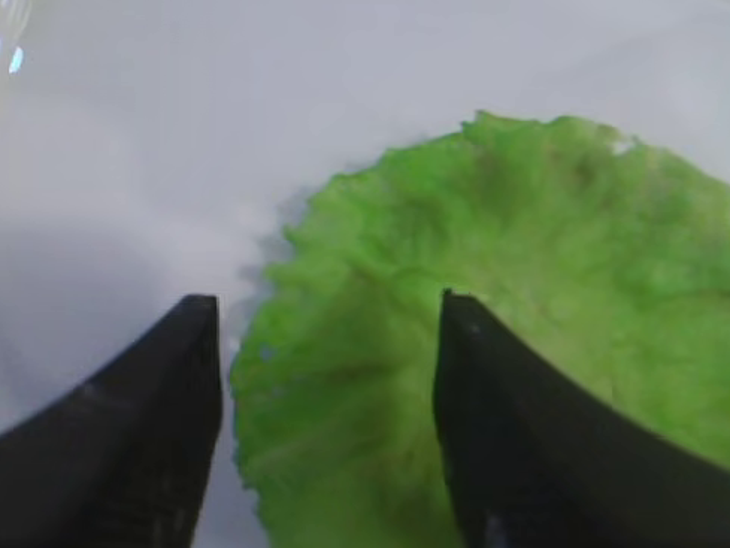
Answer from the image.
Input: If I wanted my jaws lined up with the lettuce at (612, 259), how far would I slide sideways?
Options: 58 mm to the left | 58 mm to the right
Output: 58 mm to the right
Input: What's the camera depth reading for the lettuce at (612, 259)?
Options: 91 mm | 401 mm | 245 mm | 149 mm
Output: 149 mm
